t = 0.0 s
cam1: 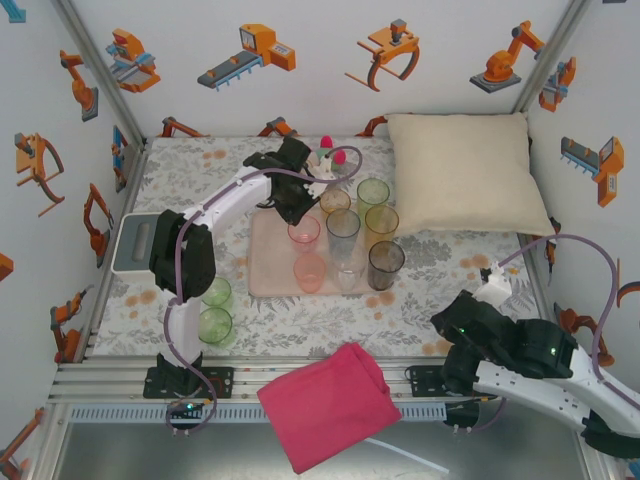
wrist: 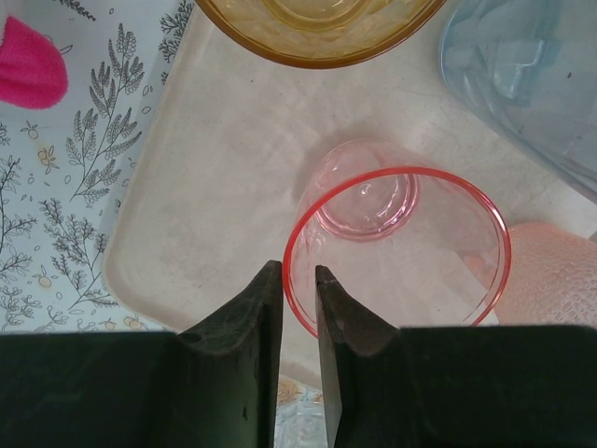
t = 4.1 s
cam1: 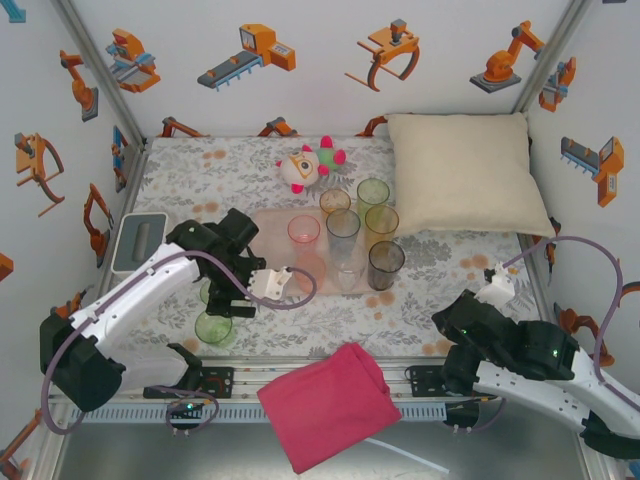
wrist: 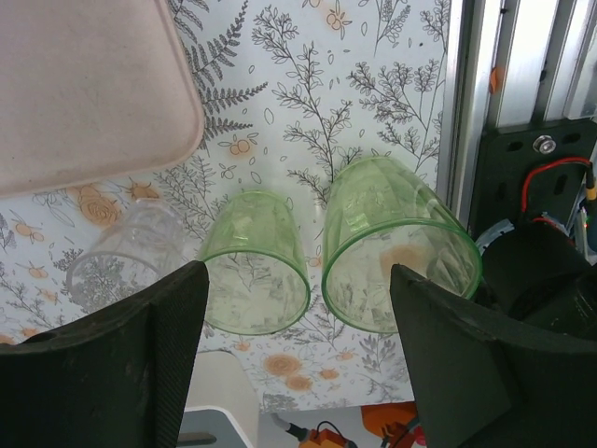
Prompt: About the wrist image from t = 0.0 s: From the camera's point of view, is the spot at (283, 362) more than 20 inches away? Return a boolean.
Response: false

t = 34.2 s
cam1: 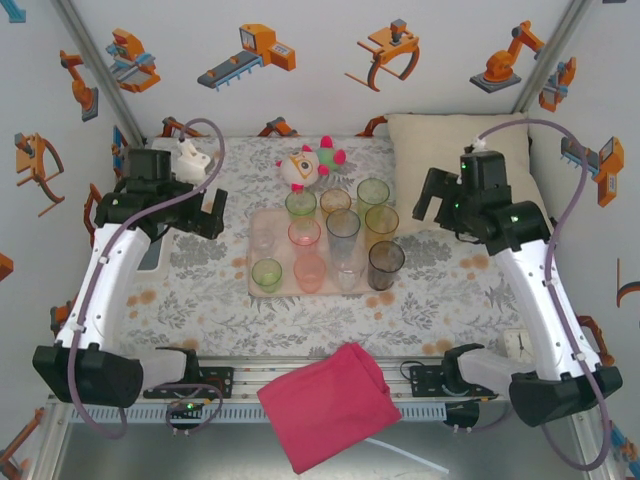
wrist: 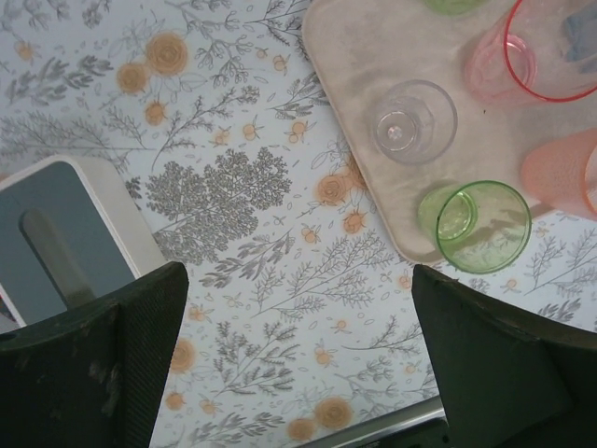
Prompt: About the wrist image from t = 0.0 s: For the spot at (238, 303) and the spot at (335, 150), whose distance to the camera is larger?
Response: spot at (335, 150)

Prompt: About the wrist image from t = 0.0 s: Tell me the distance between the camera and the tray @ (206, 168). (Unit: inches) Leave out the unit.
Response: 8.4

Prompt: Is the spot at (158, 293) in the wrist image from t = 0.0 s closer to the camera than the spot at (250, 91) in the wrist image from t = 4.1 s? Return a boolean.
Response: false

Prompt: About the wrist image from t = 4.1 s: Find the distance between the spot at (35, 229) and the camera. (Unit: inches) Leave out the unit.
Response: 11.1

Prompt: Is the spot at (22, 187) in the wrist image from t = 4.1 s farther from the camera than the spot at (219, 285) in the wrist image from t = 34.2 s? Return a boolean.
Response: false

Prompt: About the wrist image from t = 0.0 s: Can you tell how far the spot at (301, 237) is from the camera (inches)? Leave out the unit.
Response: 9.0

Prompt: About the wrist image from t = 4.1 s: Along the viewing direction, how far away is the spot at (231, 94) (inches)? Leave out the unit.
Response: 8.7

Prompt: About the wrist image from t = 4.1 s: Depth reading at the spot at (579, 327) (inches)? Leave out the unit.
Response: 7.0

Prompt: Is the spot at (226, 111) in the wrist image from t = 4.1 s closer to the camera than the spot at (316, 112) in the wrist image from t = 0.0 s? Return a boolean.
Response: false

